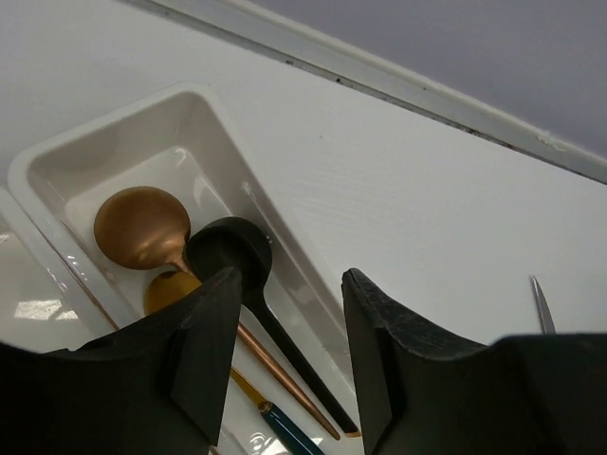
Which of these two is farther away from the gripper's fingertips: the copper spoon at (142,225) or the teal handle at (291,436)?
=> teal handle
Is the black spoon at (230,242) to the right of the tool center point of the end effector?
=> no
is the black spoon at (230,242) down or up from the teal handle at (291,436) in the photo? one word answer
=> up
